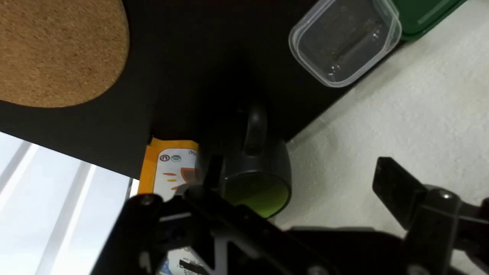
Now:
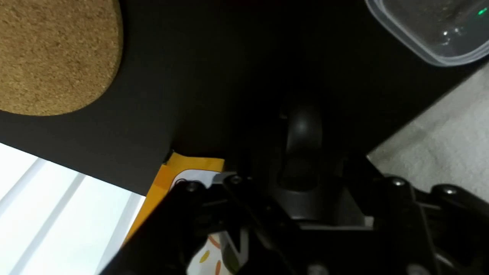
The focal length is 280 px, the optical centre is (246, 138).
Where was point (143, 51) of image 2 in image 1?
[141, 64]
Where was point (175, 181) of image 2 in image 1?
[159, 157]
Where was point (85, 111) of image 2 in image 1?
[84, 104]
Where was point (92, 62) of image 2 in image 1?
[101, 69]
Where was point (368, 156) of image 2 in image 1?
[292, 140]
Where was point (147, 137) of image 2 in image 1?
[132, 125]
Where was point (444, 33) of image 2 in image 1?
[332, 67]
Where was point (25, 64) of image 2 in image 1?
[43, 67]
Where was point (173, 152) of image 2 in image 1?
[153, 137]
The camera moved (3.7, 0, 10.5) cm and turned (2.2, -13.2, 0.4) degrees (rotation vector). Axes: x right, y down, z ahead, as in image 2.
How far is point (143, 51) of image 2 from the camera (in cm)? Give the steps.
Same point in image 1: (141, 64)
Lens distortion: small
With the camera's turn undone = (141, 64) rotated by (-2.2, 13.2, -0.4) degrees = (210, 80)
Parallax in x = 210 − 143 = 67 px
Pixels from centre = 210 − 246 = -36 px
Depth = (focal length × move right − pixels from centre × move ahead) / parallax = (280 × 3.7 − (-36) × 10.5) / 67 = (1036 − (-378)) / 67 = 1414 / 67 = 21.1 cm
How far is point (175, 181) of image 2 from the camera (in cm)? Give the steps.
Same point in image 1: (159, 157)
Lens distortion: small
With the camera's turn undone = (159, 157) rotated by (-2.2, 13.2, -0.4) degrees = (226, 167)
Parallax in x = 226 − 175 = 51 px
Pixels from centre = 226 − 246 = -20 px
Depth = (focal length × move right − pixels from centre × move ahead) / parallax = (280 × 3.7 − (-20) × 10.5) / 51 = (1036 − (-210)) / 51 = 1246 / 51 = 24.4 cm
